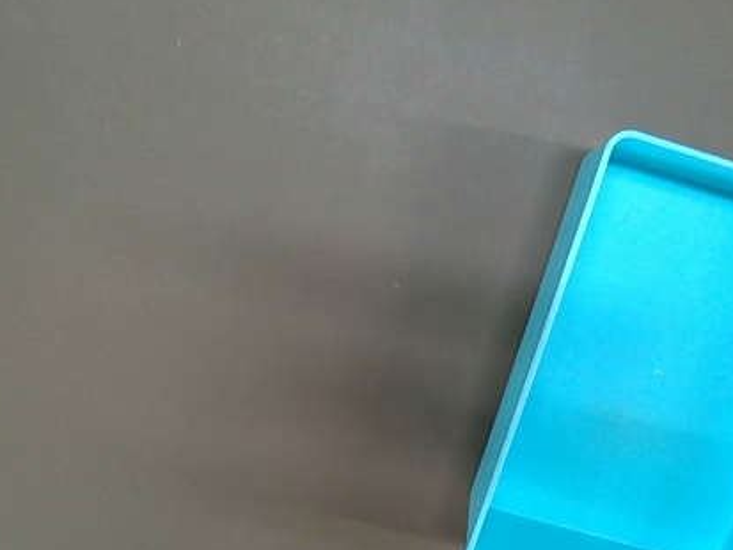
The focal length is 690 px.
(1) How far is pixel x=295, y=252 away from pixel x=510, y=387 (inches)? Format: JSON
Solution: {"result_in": 7.6}
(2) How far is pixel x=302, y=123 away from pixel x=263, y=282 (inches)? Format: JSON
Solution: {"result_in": 4.9}
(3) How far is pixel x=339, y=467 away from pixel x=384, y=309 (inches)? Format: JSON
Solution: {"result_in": 5.5}
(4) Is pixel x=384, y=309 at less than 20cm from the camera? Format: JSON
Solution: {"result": false}
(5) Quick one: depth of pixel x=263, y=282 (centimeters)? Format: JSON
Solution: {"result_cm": 54.1}
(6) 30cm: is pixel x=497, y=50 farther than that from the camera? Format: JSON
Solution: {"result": true}
